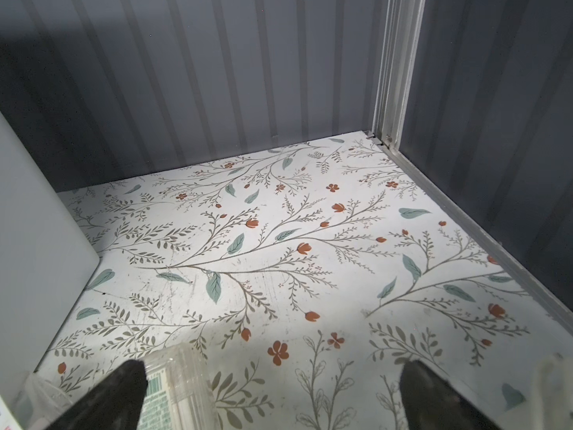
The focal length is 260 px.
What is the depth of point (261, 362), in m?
0.202
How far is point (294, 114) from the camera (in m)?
0.455
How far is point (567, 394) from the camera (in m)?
0.089
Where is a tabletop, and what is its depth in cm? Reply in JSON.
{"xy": [278, 259], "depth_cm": 27.2}
